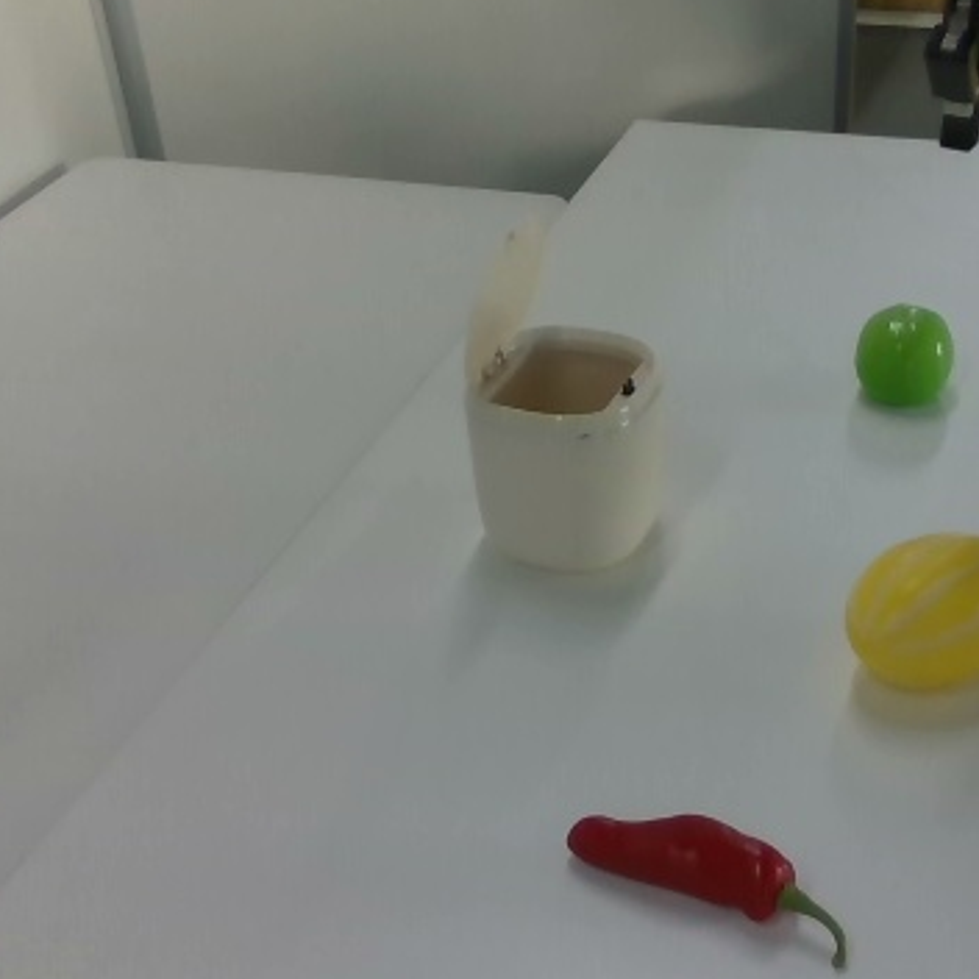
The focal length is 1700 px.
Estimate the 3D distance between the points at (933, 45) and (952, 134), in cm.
9.2
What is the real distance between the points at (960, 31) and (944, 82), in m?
0.05
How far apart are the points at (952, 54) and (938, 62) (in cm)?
1.4
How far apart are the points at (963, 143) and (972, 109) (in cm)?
2.1
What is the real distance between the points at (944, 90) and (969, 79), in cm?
2.9
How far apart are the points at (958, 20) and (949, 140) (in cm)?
9.9
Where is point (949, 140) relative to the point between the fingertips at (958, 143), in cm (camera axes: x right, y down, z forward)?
-0.8, 0.1, -1.2
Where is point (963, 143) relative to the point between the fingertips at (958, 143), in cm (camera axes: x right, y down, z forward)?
0.0, 0.4, -1.5
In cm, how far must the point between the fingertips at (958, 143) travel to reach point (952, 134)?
1.7
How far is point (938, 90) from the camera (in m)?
1.04
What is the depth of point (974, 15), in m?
1.00
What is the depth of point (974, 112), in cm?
107.0
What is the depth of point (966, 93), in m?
1.03
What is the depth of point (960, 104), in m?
1.06
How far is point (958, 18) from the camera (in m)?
1.00
